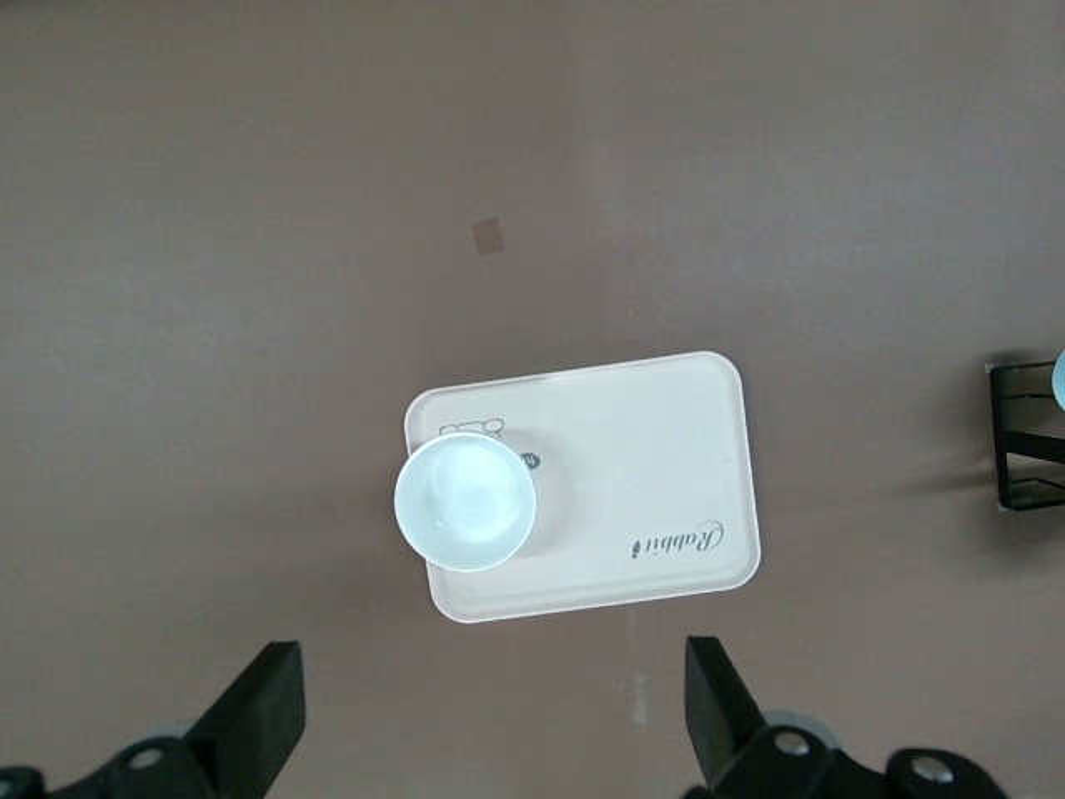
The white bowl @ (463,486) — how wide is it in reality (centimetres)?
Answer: Approx. 11.7 centimeters.
